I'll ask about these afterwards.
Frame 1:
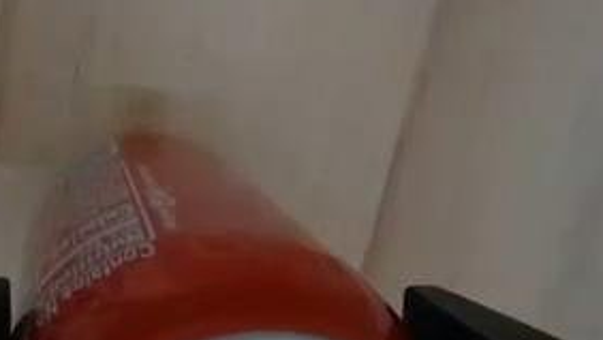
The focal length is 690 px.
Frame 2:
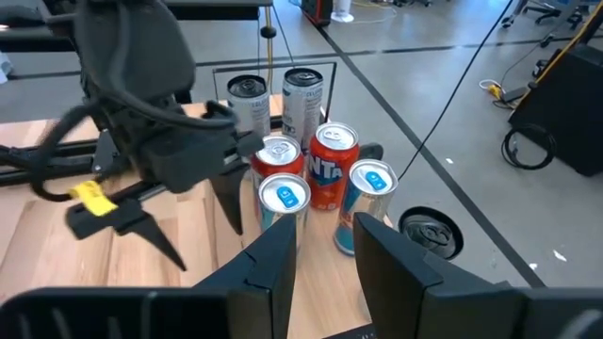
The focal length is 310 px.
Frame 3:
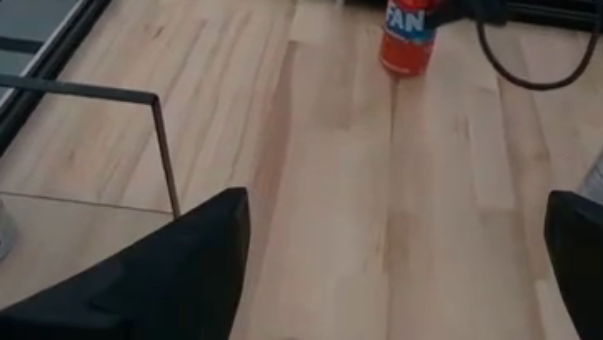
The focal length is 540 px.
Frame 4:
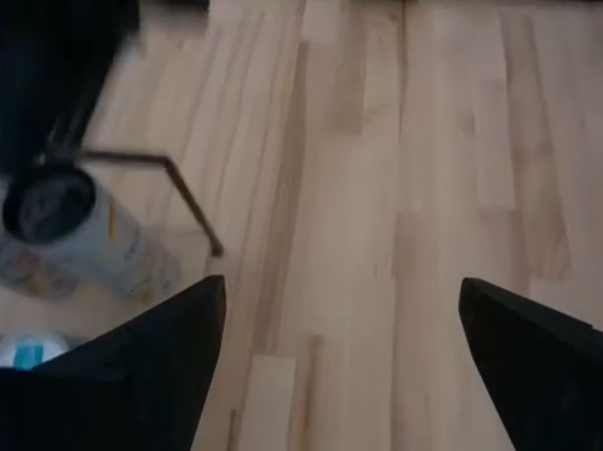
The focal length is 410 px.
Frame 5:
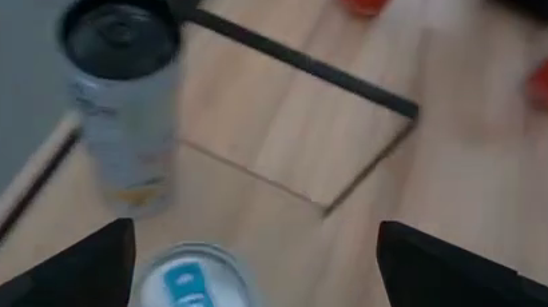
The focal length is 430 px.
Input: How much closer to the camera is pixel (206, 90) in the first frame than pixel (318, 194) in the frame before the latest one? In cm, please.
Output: 28.4 cm
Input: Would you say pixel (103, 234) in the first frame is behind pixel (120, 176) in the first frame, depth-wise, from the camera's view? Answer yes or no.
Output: no
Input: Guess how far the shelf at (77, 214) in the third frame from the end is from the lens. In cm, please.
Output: 47.0 cm
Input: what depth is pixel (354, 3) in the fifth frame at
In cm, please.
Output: 52.4 cm
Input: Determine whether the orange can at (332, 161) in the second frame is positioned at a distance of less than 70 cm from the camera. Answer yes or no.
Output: yes
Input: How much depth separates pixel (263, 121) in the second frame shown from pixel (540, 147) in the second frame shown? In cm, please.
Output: 164.5 cm
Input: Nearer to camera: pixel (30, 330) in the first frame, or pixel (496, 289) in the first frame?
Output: pixel (30, 330) in the first frame
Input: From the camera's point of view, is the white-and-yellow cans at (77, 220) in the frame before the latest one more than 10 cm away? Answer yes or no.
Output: yes
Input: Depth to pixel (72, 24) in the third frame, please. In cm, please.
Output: 69.2 cm
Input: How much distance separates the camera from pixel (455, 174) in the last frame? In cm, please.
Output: 45.4 cm
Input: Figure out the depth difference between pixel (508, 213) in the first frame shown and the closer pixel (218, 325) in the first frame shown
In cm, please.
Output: 13.6 cm
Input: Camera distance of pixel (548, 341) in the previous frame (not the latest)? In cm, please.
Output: 7.3 cm
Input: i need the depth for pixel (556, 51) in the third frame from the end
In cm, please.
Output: 72.7 cm
